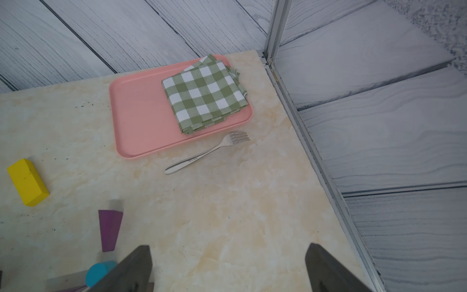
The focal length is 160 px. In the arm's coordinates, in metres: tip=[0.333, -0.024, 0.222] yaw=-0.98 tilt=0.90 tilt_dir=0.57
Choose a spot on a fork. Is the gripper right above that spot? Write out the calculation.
Fork: pixel (207, 152)
Going straight down, the gripper lands at: (227, 241)
Gap right in the picture: about -0.045 m
Gap up in the picture: about 0.157 m
Picture right, in the arm's axes = (cos(yaw), sin(yaw)) = (cos(-0.98), sin(-0.98)) = (0.557, -0.830)
Picture up, in the arm's axes = (-sin(yaw), cos(yaw)) = (0.830, 0.557)
Move = gap right * picture right + gap up * picture up = -0.045 * (0.557, -0.830) + 0.157 * (0.830, 0.557) = (0.105, 0.125) m
Target = tip + move = (0.333, -0.024) + (0.105, 0.125) = (0.438, 0.101) m
Distance to move = sqrt(0.105^2 + 0.125^2) = 0.163 m
Lined up (within 0.02 m)? 0.163 >= 0.02, so no
